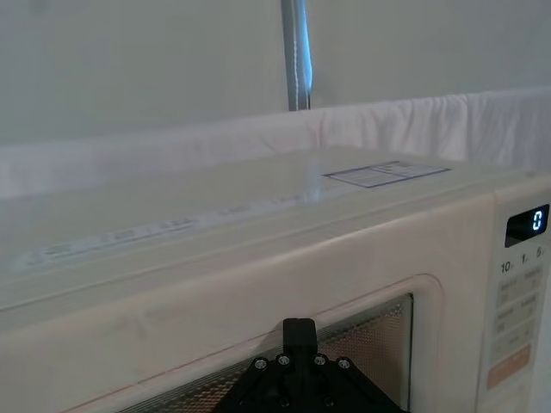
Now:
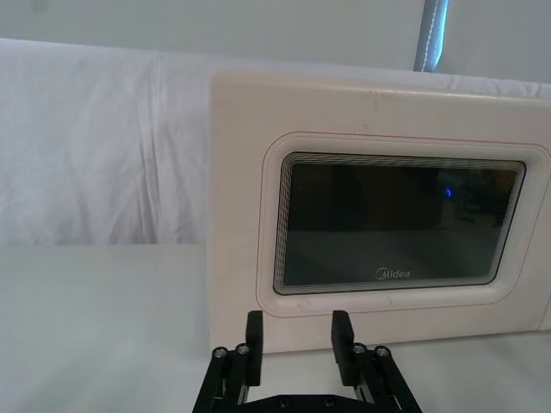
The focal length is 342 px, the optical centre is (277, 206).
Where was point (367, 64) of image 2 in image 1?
[236, 100]
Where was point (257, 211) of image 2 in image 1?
out of view
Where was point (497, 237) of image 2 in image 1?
[397, 380]
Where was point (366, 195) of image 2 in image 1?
out of view
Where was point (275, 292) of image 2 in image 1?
out of view
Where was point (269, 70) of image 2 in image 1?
[95, 151]
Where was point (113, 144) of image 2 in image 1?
out of view
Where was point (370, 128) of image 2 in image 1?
[149, 367]
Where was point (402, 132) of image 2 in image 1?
[211, 346]
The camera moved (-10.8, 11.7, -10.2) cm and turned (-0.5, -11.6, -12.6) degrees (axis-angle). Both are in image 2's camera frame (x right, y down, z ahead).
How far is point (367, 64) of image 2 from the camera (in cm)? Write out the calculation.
Same point in image 1: (236, 100)
Lens distortion: small
Corrected for the turn = (236, 100) rotated by (0.5, 11.6, 12.6) degrees = (330, 98)
Disparity in x = 330 - 367 = -37 px
Pixels from centre = 330 - 277 = 53 px
Depth = (focal length × move right - pixels from centre × move ahead) / disparity = (342 × (-10.8) - 53 × (-10.2)) / (-37) = (-3693.6 - (-540.6)) / (-37) = -3153 / (-37) = 85.2 cm
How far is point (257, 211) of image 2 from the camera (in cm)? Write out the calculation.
Same point in image 1: out of view, so can't triangulate
Estimated depth ≈ 26.2 cm
